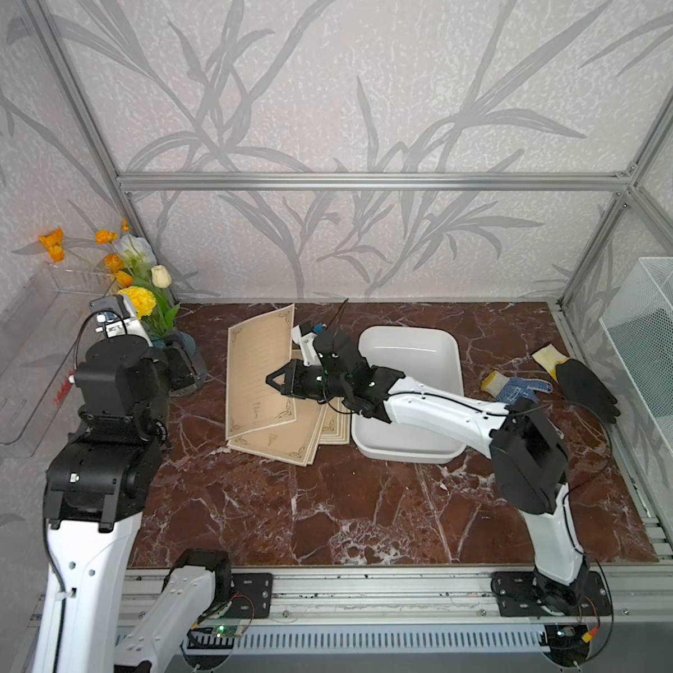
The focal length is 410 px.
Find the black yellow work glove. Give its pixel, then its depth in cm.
(593, 400), 100.6 cm
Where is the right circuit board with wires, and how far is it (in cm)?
(568, 646), 72.6 cm
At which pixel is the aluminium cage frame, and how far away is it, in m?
(626, 184), 0.957 m
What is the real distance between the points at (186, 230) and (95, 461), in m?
0.824
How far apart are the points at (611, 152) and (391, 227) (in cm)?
52.2
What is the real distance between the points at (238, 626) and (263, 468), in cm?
28.7
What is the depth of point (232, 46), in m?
0.776
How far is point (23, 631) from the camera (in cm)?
72.1
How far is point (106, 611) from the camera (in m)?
0.377
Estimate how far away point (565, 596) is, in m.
0.640
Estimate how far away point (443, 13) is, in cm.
73.7
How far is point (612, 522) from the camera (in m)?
0.840
